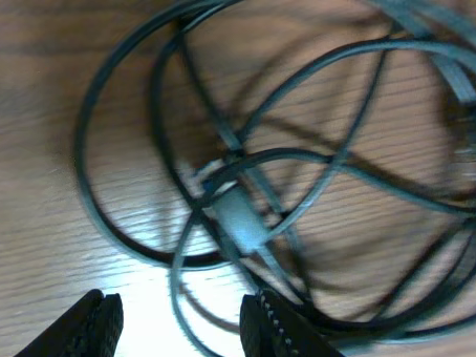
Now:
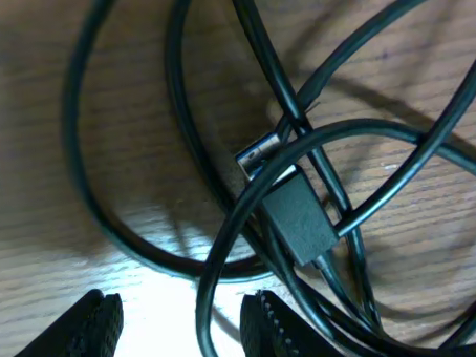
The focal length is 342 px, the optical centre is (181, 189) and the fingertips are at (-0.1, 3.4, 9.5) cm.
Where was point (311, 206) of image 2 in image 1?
[249, 210]
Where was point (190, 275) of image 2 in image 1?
[168, 264]
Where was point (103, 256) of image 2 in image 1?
[103, 250]
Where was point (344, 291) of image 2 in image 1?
[286, 277]
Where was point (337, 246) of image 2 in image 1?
[277, 242]
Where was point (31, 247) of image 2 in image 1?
[48, 244]
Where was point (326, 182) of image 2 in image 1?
[265, 193]
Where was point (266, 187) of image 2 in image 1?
[213, 196]
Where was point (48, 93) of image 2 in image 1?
[63, 132]
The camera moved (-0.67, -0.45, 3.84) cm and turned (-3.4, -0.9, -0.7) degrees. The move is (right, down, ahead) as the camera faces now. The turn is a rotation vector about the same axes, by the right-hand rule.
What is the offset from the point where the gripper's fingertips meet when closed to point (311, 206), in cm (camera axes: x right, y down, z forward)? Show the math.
Match in image 1: (249, 210)
Lens distortion: small
With the camera's turn undone = (249, 210) rotated by (3.4, 0.9, 0.7) degrees = (254, 191)
Parallax in x = 254 − 311 = -57 px
Pixels from centre = 254 − 181 = 73 px
Depth = (focal length × move right − pixels from centre × move ahead) / parallax = (342 × (-0.67) − 73 × 3.84) / (-57) = (-229.14 − 280.32) / (-57) = -509.46 / (-57) = 8.9 cm
Right of the camera = (x − centre x) × depth / focal length = (311 − 181) × 8.9 / 342 = 3.4 cm
Down from the camera = (y − centre y) × depth / focal length = (206 − 189) × 8.9 / 342 = 0.4 cm
From the fingertips = (right, down, depth) − fingertips = (3.4, 0.4, 8.9) − (-0.1, 3.4, 9.5) = (3.5, -3.0, -0.6) cm
Between the fingers? no
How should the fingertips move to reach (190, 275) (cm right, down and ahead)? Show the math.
Match in image 1: (168, 264)
Lens distortion: small
With the camera's turn undone = (168, 264) rotated by (3.4, 0.9, 0.7) degrees = (173, 243)
Parallax in y = 243 − 275 = -32 px
Pixels from centre = 243 − 189 = 54 px
Depth = (focal length × move down − pixels from centre × move ahead) / parallax = (342 × (-0.45) − 54 × 3.84) / (-32) = (-153.9 − 207.36) / (-32) = -361.26 / (-32) = 11.3 cm
Right of the camera = (x − centre x) × depth / focal length = (190 − 181) × 11.3 / 342 = 0.3 cm
Down from the camera = (y − centre y) × depth / focal length = (275 − 189) × 11.3 / 342 = 2.8 cm
From the fingertips = (right, down, depth) − fingertips = (0.3, 2.8, 11.3) − (-0.1, 3.4, 9.5) = (0.4, -0.6, 1.8) cm
Between the fingers? no
